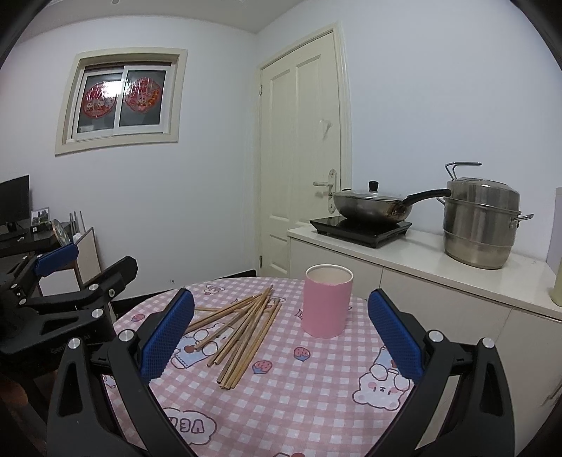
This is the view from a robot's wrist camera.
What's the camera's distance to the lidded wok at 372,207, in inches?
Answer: 25.9 in
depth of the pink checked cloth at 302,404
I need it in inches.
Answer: 7.9 in
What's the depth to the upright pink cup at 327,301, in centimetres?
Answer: 31.6 cm
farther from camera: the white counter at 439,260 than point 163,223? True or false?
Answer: false
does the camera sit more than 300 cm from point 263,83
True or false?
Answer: false
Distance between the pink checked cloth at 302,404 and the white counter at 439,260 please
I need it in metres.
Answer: 0.519 m
